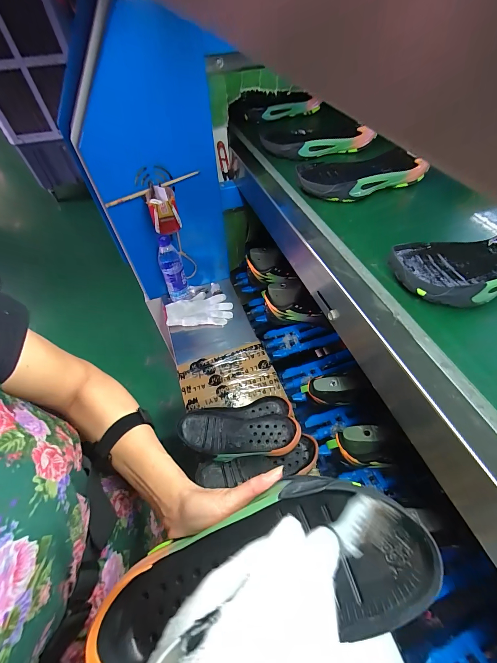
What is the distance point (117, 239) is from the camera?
0.764 meters

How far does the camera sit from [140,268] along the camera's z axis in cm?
84.8

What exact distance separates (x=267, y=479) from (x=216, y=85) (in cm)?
73.8

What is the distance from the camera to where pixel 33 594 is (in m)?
0.194

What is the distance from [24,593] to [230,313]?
2.334 ft

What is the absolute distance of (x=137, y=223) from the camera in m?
0.730

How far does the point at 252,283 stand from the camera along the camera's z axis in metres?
0.957

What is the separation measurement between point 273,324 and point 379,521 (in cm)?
81.8

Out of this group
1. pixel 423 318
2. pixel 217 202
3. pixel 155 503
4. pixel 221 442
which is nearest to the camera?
pixel 155 503

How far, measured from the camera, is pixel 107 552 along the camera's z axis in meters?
0.316

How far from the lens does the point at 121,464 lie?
0.327 metres

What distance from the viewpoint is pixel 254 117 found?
765 mm

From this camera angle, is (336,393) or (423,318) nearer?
(423,318)

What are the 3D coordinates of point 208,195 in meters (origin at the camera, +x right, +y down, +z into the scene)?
(-0.106, -0.357, 0.738)

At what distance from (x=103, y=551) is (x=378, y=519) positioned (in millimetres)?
297

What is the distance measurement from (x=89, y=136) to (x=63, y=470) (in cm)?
122.0

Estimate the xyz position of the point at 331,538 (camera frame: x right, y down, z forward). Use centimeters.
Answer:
(5.6, 13.9, 18.9)

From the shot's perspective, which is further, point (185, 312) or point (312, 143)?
point (185, 312)

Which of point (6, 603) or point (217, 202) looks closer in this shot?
point (6, 603)

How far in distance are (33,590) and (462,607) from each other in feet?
2.715

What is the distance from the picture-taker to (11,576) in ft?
0.579

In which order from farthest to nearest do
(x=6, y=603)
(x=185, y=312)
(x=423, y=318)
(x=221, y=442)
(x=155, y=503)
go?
(x=185, y=312) > (x=221, y=442) > (x=423, y=318) > (x=155, y=503) > (x=6, y=603)

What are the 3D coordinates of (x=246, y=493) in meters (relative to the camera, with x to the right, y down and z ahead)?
(-0.002, 0.153, 0.265)
